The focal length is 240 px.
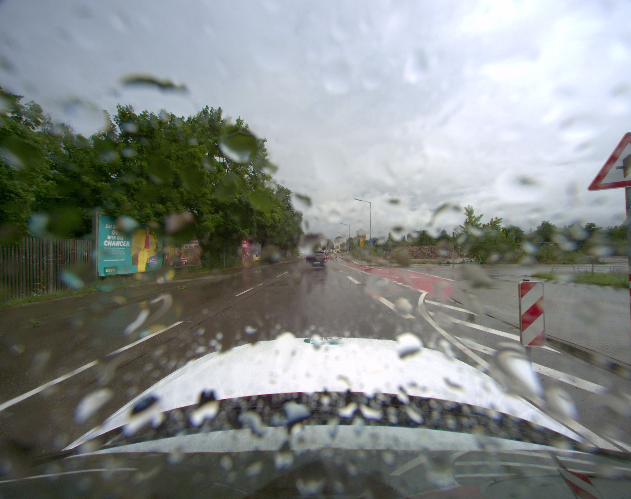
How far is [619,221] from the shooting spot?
3.49 metres

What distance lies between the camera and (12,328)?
16.3 feet

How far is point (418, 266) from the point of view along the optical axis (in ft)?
72.7

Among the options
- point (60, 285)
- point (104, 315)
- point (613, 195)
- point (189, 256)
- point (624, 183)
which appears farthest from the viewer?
point (189, 256)

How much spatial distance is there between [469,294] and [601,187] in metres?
2.45

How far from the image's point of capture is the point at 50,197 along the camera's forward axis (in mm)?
8099

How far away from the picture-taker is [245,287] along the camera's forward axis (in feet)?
33.2

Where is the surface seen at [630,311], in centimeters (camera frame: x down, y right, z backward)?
(135, 669, -509)

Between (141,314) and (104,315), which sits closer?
(104,315)

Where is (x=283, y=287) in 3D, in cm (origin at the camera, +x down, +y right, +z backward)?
(159, -150, -980)

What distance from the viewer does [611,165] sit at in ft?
10.8

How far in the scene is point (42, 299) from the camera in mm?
7225

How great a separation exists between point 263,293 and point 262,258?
25007mm

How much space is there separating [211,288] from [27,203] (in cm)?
1219

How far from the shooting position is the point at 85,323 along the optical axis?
9.10m

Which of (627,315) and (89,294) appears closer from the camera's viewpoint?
(627,315)

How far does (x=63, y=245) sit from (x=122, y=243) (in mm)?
2291

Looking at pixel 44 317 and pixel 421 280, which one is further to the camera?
pixel 421 280

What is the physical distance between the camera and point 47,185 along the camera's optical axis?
823 centimetres

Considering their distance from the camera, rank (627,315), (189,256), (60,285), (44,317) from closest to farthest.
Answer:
1. (627,315)
2. (44,317)
3. (60,285)
4. (189,256)

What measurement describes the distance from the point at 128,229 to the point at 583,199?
49.1 feet

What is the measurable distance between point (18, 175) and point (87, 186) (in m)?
3.68

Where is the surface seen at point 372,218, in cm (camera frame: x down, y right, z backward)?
(-488, 880, -3939)
